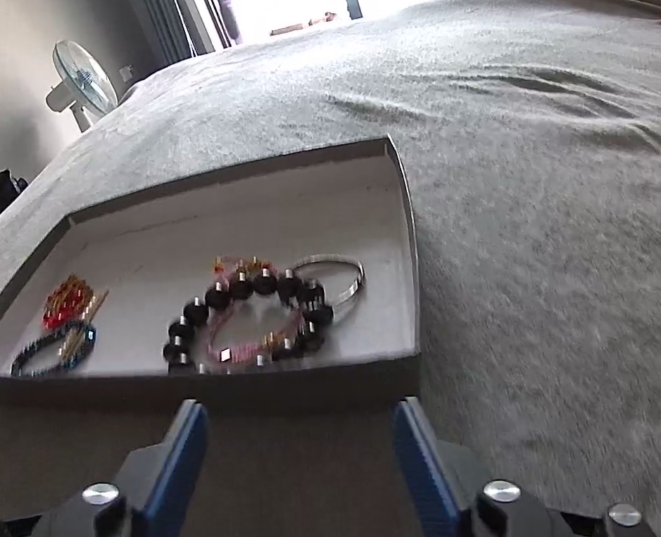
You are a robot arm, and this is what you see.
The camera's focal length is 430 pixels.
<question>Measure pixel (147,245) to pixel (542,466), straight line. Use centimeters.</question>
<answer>31.0 cm</answer>
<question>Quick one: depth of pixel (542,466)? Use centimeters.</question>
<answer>The depth is 13.4 cm.</answer>
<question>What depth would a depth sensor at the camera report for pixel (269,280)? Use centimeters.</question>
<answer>It's 23.6 cm away.</answer>
